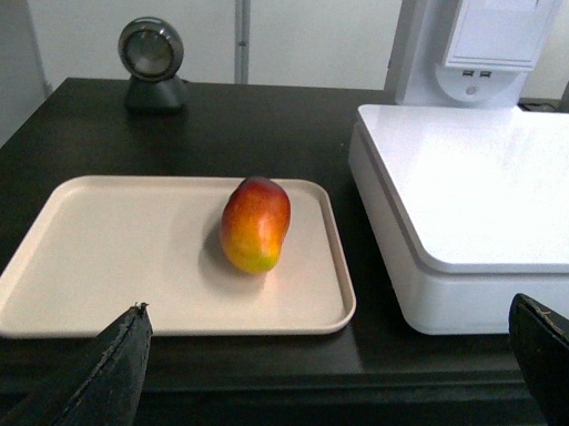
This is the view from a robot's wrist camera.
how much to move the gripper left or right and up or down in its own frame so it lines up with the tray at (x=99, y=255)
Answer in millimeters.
The gripper should go 186 millimeters left and 182 millimeters down.
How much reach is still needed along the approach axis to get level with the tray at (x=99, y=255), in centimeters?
About 26.6 centimeters.
